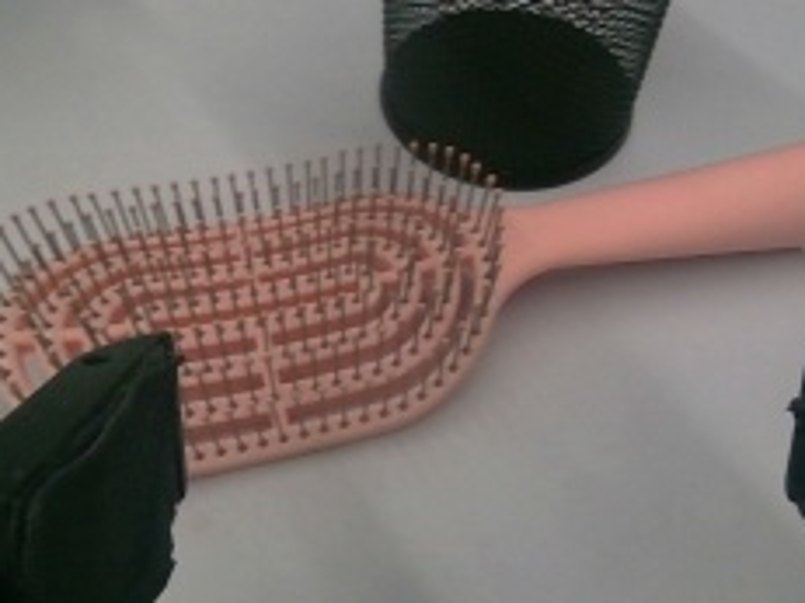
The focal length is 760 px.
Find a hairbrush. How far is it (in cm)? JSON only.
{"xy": [325, 273], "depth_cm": 19.3}
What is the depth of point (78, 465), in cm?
6.8
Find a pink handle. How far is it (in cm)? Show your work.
Location: (771, 200)
Opposite edges: (673, 174), (686, 257)
Apparent span = √((686 - 673)² + (257 - 174)²) = 84 px
True span ≈ 2.2 cm
Depth = focal length · true span / apparent span = 760 · 2.2 / 84 = 19.9 cm
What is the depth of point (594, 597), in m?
0.163
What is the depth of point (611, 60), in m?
0.200
